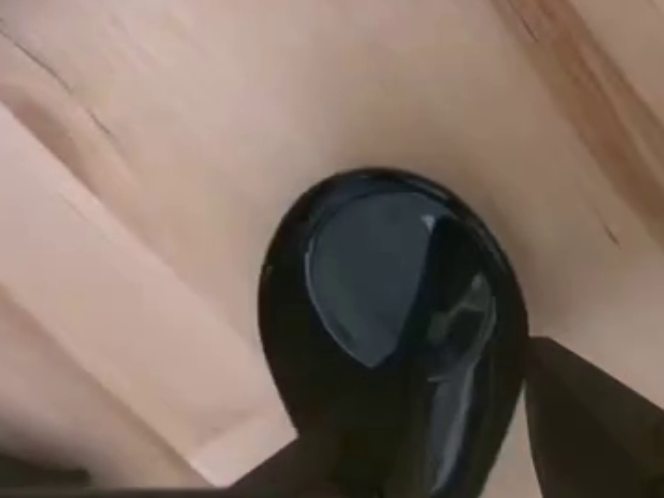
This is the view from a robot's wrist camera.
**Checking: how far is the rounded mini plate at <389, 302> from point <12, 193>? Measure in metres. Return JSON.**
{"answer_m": 0.089}

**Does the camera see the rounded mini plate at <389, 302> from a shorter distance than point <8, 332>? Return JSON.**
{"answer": true}

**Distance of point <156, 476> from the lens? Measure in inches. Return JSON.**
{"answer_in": 7.0}

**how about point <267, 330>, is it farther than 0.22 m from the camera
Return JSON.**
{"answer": false}

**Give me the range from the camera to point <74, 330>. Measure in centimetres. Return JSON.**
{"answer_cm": 15.9}

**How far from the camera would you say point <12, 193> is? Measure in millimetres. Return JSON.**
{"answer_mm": 144}

